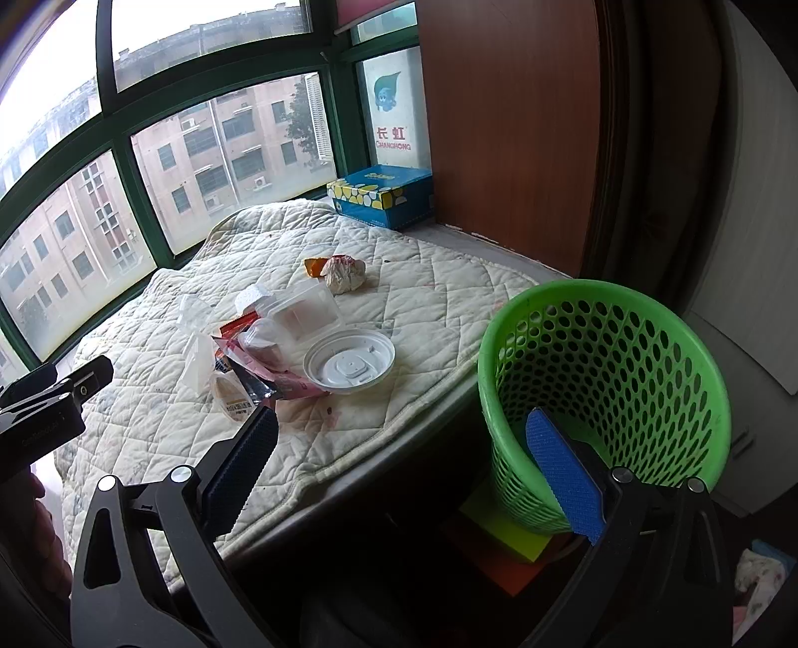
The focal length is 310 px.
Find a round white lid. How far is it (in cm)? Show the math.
Pixel: (347, 361)
Edge pixels: (303, 361), (393, 361)
Size in pixels = 393 - 303 = 90 px
True size ≈ 10.0 cm
Depth = focal length × true size / size in pixels = 310 × 10.0 / 90 = 34.4 cm
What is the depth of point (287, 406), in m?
0.30
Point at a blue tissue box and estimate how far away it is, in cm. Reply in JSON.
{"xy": [386, 196], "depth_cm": 52.3}
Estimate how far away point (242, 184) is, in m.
0.72
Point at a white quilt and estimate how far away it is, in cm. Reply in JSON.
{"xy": [433, 298], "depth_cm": 39.8}
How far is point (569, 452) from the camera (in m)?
0.08
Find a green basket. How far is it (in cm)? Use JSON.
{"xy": [622, 374], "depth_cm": 32.5}
